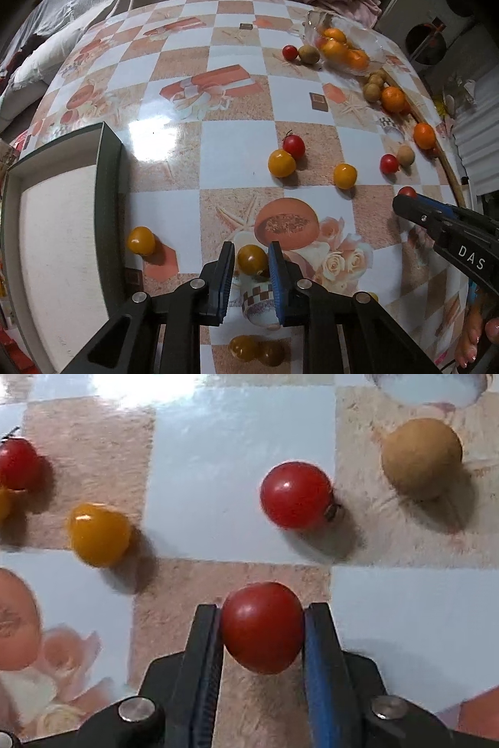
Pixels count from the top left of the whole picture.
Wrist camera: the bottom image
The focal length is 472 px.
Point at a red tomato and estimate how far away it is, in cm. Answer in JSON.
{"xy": [263, 626], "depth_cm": 10.8}
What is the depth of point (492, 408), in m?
0.15
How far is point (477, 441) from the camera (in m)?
0.15
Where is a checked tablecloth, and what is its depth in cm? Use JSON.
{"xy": [272, 408], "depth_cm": 16.5}
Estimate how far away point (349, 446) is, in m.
0.16
